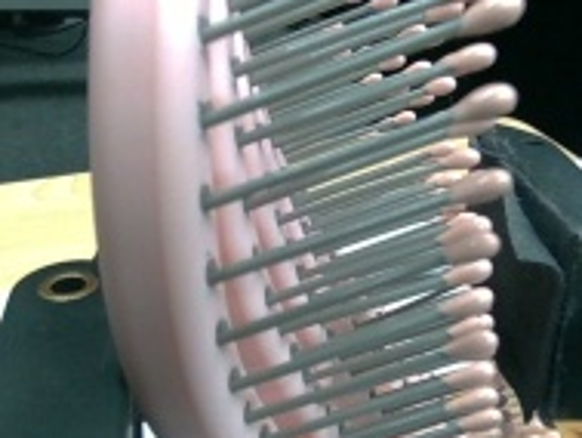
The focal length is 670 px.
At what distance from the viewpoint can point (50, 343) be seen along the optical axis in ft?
0.22

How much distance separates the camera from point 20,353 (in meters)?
0.07

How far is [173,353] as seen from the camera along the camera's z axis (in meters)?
0.06

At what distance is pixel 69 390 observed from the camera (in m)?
0.06

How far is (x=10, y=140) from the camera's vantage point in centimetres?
151.4

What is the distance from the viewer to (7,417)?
2.29 inches

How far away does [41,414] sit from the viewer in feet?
0.19
